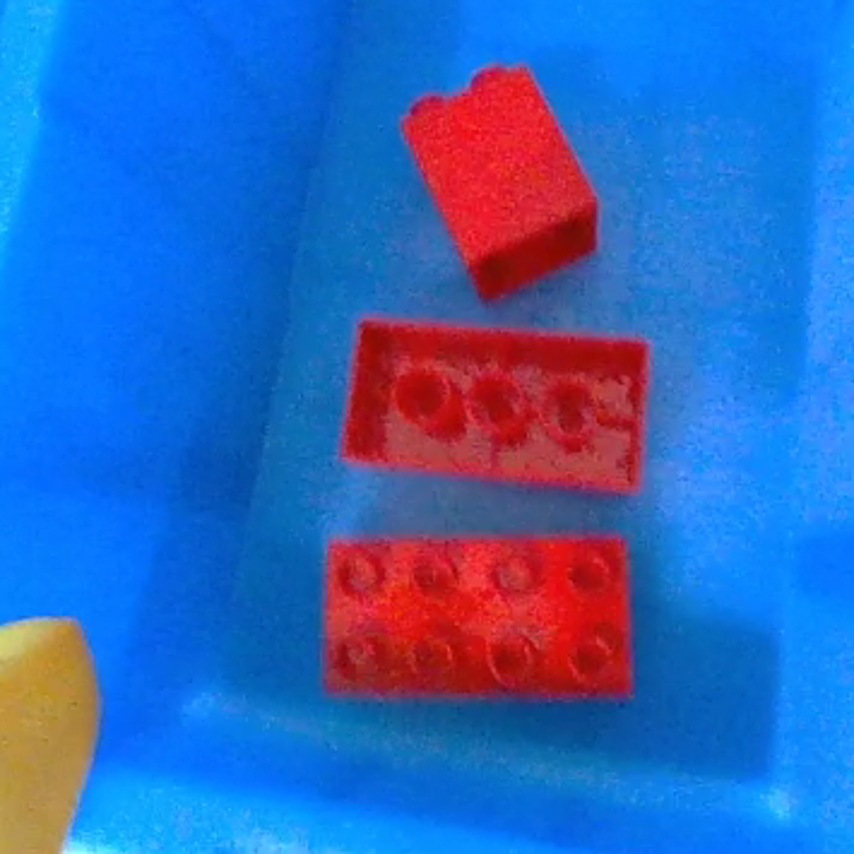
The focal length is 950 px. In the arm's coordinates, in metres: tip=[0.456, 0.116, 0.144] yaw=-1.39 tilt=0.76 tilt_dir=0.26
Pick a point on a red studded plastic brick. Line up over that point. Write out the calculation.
Red studded plastic brick: pixel (513, 614)
Where the gripper would land: (544, 633)
Offset right in the picture ~ -0.006 m
Offset up in the picture ~ 0.004 m
Picture right, in the arm's axes = (cos(yaw), sin(yaw)) = (cos(-1.39), sin(-1.39)) = (0.180, -0.984)
Picture up, in the arm's axes = (-sin(yaw), cos(yaw)) = (0.984, 0.180)
Move = offset right * picture right + offset up * picture up = -0.006 * (0.180, -0.984) + 0.004 * (0.984, 0.180) = (0.003, 0.007) m
New position = tip + move = (0.456, 0.116) + (0.003, 0.007) = (0.459, 0.123) m
Length of the move = sqrt(0.003**2 + 0.007**2) = 0.008 m
Lined up before moving (within 0.02 m)? 0.008 < 0.02, so yes
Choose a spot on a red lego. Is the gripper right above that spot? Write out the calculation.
Red lego: pixel (503, 174)
Where the gripper would land: (544, 633)
Offset right in the picture ~ -0.005 m
Offset up in the picture ~ 0.095 m
Picture right, in the arm's axes = (cos(yaw), sin(yaw)) = (cos(-1.39), sin(-1.39)) = (0.180, -0.984)
Picture up, in the arm's axes = (-sin(yaw), cos(yaw)) = (0.984, 0.180)
Move = offset right * picture right + offset up * picture up = -0.005 * (0.180, -0.984) + 0.095 * (0.984, 0.180) = (0.093, 0.022) m
New position = tip + move = (0.456, 0.116) + (0.093, 0.022) = (0.549, 0.138) m
Length of the move = sqrt(0.093**2 + 0.022**2) = 0.096 m
Lined up (within 0.02 m)? 0.096 >= 0.02, so no
